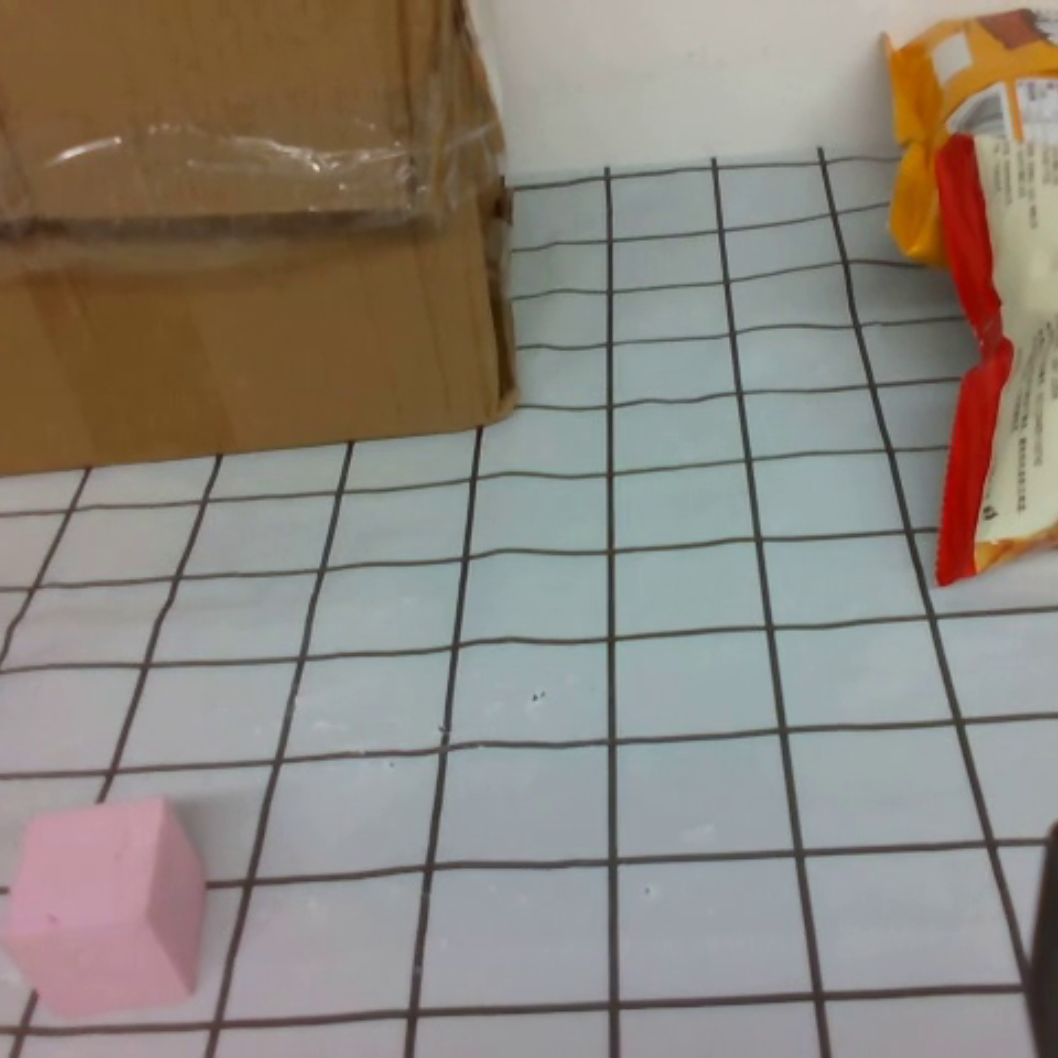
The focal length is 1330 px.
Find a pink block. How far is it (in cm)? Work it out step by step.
Position in the image: (102, 931)
Edges: (90, 809), (114, 1010)
Apparent size = sqrt((114 - 90)^2 + (1010 - 809)^2) = 202 px
Real size: about 5.1 cm
Distance = focal length * real size / apparent size = 1330 * 5.1 / 202 = 33.6 cm
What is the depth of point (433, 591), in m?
0.435
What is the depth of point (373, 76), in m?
0.383
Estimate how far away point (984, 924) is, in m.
0.338
